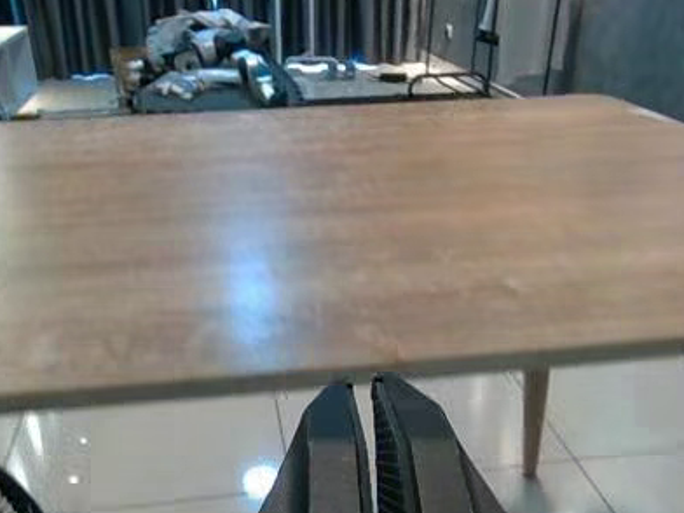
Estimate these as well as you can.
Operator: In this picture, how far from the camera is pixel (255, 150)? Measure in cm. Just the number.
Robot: 77.0
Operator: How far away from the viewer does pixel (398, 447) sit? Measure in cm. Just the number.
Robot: 8.3
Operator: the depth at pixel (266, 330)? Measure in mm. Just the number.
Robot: 406
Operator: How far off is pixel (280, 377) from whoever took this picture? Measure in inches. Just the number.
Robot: 14.6
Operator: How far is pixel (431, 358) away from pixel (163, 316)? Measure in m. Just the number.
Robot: 0.160
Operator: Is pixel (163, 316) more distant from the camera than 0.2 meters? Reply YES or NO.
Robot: YES
